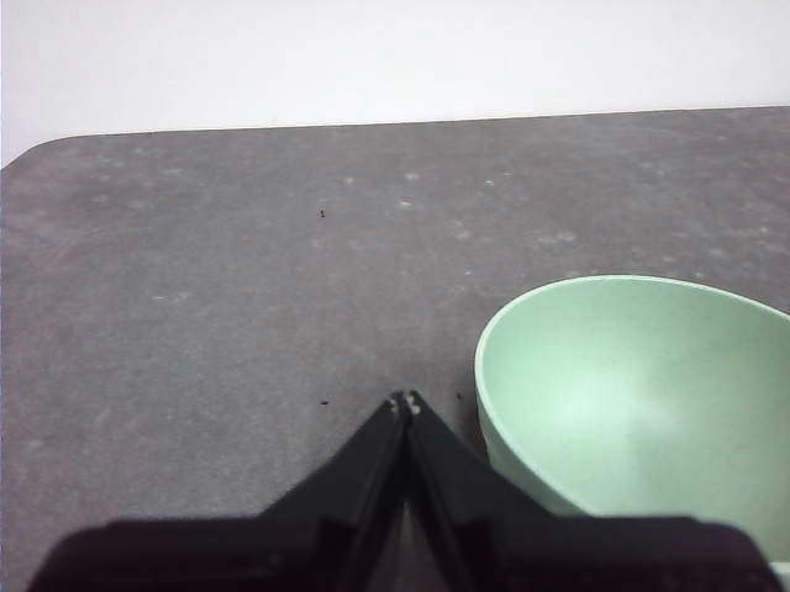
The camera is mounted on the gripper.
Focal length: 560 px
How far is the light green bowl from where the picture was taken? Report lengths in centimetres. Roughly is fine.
27

